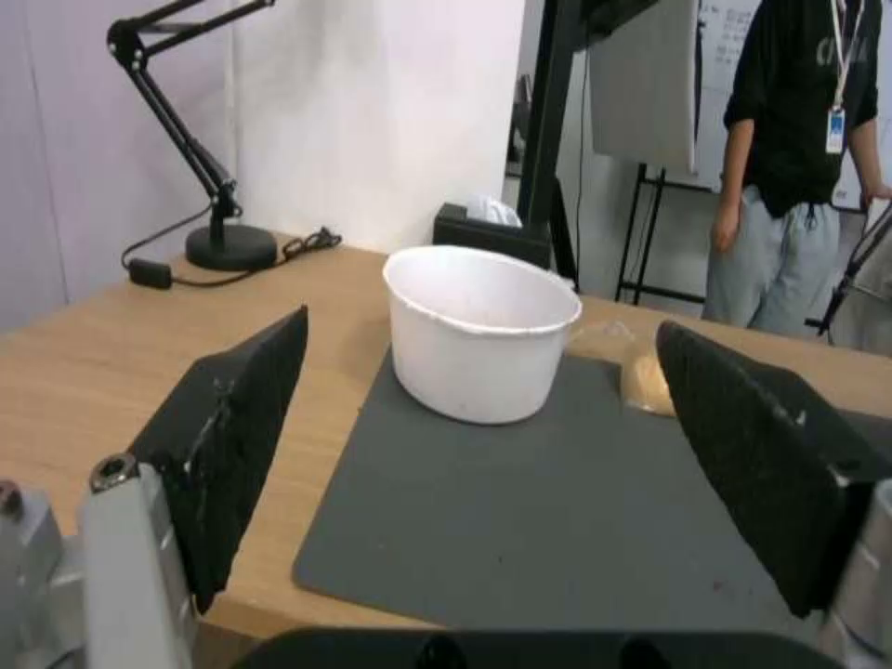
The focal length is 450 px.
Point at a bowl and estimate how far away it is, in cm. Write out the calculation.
Position in the image: (479, 335)
Endpoints: (389, 305), (558, 364)
Size in pixels = √((558 − 389)² + (364 − 305)²) = 179 px
Actual size ≈ 18.4 cm
Depth = focal length × actual size / size in pixels = 450 × 18.4 / 179 = 46.3 cm
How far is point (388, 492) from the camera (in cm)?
38.4
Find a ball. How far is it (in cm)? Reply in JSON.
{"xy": [648, 382], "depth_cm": 53.5}
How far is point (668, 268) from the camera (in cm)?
286.8
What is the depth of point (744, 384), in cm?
9.8
